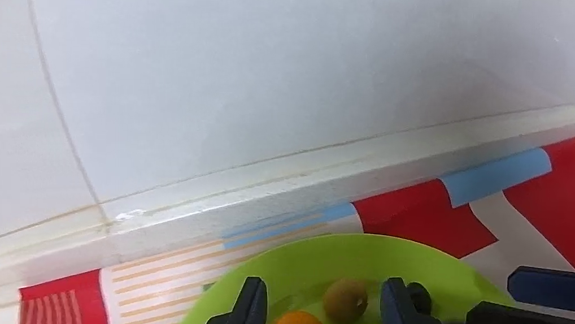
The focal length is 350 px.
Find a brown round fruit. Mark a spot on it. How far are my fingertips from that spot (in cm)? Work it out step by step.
Where the fingertips would meet: pixel (323, 288), depth ≈ 13.1 cm
Brown round fruit: pixel (344, 300), depth ≈ 20.0 cm
Ahead = object depth − fingertip depth = 20.0 − 13.1 = 6.9 cm
Right of the fingertips ≈ 1.3 cm
Down from the fingertips ≈ 2.6 cm
Total distance = √(ahead² + right² + down²) = √(6.9² + 1.3² + 2.6²) = 7.5 cm
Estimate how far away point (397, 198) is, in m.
0.282
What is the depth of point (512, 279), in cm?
15.1
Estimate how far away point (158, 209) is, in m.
0.231
